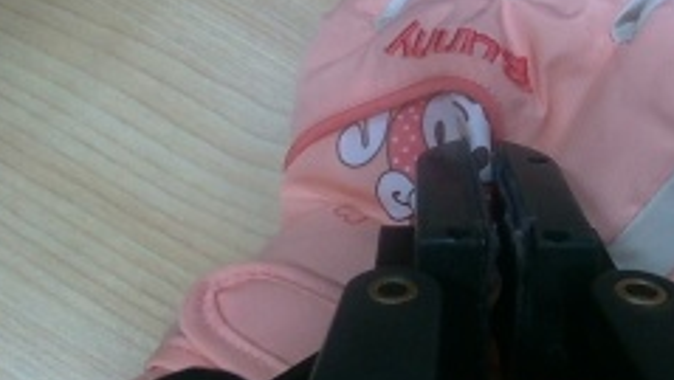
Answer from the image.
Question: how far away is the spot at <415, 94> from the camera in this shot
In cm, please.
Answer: around 12.5 centimetres

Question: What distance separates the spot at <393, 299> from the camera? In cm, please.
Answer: around 7.1 centimetres

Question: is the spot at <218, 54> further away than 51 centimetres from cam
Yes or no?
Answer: no

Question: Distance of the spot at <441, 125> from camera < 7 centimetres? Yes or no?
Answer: no

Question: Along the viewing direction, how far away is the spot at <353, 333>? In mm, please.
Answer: around 65 millimetres

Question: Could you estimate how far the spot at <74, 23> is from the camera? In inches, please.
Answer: around 8.5 inches

